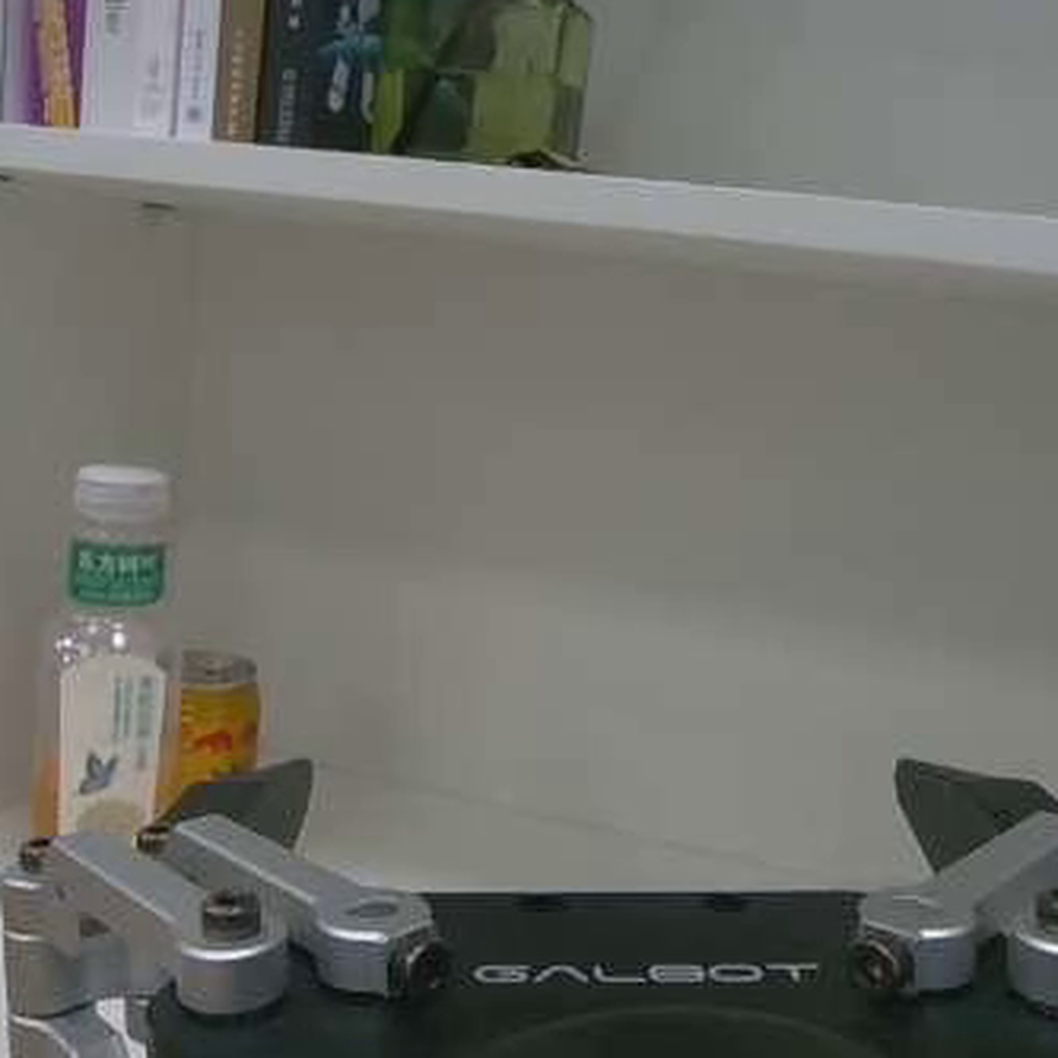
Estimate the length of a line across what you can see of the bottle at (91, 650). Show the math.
Physical size ≈ 5.2 cm
Edge pixels: (44, 648), (168, 654)
Size in pixels = √((168 − 44)² + (654 − 648)²) = 124 px
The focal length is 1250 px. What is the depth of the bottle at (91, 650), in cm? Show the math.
Depth = focal length × physical size / size in pixels = 1250 × 5.2 / 124 = 52.4 cm
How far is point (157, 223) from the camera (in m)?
0.708
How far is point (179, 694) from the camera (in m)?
0.562
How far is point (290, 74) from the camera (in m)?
0.527
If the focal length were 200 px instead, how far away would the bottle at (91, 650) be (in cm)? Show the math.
Depth = focal length × physical size / size in pixels = 200 × 5.2 / 124 = 8.4 cm
